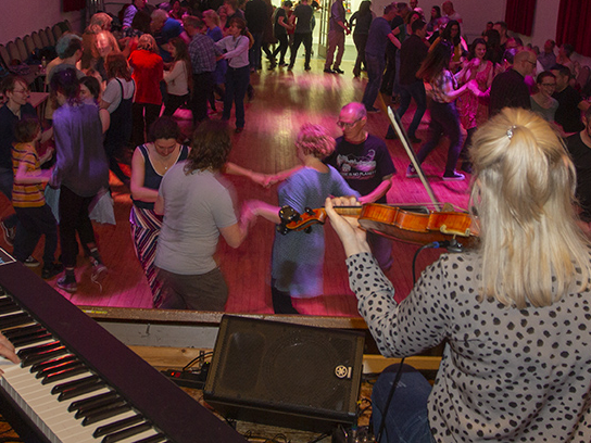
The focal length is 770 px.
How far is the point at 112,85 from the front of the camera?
6.54 meters

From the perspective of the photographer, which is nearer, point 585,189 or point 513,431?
point 513,431

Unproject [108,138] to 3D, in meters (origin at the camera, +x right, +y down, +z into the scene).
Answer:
(-1.74, -0.78, 7.17)

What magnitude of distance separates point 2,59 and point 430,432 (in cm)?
987

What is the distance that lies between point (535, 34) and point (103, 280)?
1267 centimetres

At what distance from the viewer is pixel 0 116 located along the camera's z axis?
4.83 m

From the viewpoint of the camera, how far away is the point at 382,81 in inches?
464

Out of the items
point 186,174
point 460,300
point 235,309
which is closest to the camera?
point 460,300

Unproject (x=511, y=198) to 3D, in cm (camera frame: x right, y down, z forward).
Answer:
(43, -5, 152)

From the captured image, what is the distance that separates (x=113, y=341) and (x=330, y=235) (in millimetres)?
4160

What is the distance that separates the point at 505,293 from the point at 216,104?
32.7ft

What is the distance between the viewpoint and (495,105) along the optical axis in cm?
712

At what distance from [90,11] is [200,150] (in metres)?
14.0

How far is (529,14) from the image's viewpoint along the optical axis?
1550 cm

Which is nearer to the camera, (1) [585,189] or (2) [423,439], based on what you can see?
(2) [423,439]

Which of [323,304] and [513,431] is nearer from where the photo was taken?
[513,431]

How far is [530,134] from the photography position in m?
1.53

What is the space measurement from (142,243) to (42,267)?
1.49 meters

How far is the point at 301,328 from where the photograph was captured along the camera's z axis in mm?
2713

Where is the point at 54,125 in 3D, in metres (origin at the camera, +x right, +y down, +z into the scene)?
(-1.45, -0.58, 4.66)

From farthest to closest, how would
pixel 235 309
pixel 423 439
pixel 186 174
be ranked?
pixel 235 309
pixel 186 174
pixel 423 439

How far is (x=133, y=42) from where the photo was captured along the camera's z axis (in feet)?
27.2

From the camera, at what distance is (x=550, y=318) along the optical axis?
4.99 feet
